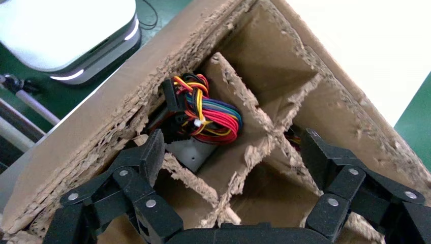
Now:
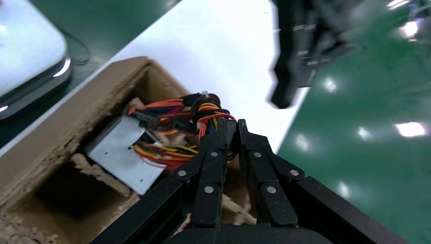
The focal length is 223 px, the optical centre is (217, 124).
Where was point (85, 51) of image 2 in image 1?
[153, 13]
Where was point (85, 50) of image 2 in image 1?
[153, 13]
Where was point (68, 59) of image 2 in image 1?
[137, 21]
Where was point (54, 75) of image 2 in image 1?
[125, 38]
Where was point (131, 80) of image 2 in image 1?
[231, 14]
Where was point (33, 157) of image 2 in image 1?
[81, 139]
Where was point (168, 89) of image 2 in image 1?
[287, 34]
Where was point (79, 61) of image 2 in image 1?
[147, 24]
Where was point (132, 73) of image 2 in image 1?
[234, 1]
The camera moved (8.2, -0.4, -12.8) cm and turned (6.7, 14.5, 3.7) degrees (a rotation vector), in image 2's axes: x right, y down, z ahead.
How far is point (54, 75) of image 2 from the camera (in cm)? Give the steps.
Same point in image 1: (125, 38)
Lens distortion: small
With the camera's turn undone = (125, 38) rotated by (-6.7, -14.5, -3.7) degrees = (49, 65)
Disparity in y = 65 − 75 = -10 px
Pixels from centre = 65 − 124 = -59 px
Depth = (focal length × move down − pixels from centre × move ahead) ÷ disparity = (223 × (-0.4) − (-59) × (-12.8)) ÷ (-10) = (-89.2 − 755.2) ÷ (-10) = -844.4 ÷ (-10) = 84.4 cm
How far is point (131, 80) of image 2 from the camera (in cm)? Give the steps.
Same point in image 1: (231, 14)
Lens distortion: small
With the camera's turn undone = (231, 14) rotated by (-6.7, -14.5, -3.7) degrees = (169, 44)
Disparity in x = 169 − 131 = 38 px
Pixels from centre = 169 − 217 = -48 px
Depth = (focal length × move right − pixels from centre × move ahead) ÷ disparity = (223 × 8.2 − (-48) × (-12.8)) ÷ 38 = (1828.6 − 614.4) ÷ 38 = 1214.2 ÷ 38 = 32.0 cm
